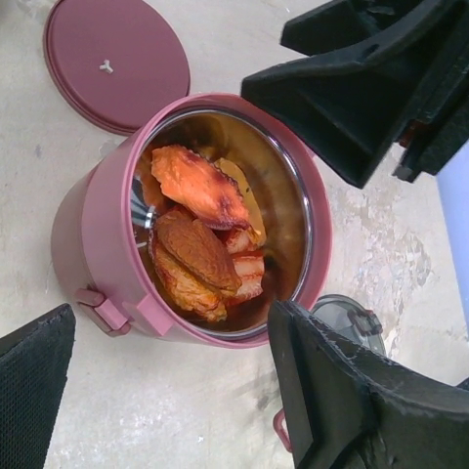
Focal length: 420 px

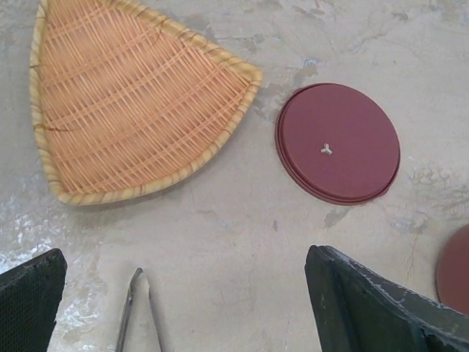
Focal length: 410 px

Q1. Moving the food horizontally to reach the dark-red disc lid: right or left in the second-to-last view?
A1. left

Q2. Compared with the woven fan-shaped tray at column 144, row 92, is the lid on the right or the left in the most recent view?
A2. right

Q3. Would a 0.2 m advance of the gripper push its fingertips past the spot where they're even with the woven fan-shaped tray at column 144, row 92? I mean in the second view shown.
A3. no

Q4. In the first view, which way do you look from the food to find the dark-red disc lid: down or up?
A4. up

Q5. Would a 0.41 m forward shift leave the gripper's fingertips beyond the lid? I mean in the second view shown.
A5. yes

